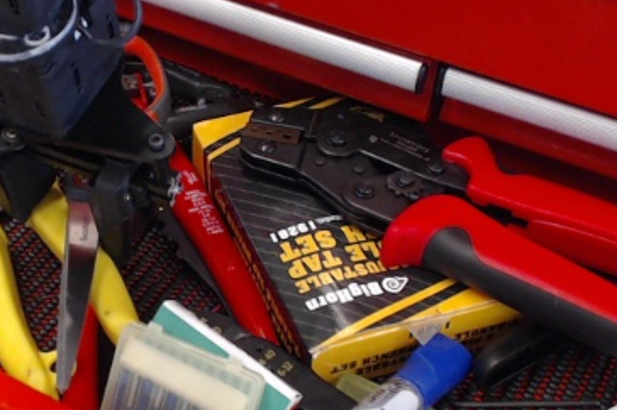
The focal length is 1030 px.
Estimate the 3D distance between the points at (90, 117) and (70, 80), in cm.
2.0
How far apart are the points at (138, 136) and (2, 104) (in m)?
0.048
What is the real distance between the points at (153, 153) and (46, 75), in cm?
4.4
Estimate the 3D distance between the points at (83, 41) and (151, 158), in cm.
4.5
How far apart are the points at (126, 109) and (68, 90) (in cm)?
2.4
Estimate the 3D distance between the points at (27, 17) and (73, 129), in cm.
5.4
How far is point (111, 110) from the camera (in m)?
0.361
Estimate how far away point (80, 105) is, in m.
0.356
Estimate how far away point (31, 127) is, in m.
0.359
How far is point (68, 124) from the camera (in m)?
0.353
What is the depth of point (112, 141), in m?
0.352
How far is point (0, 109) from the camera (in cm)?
35.9
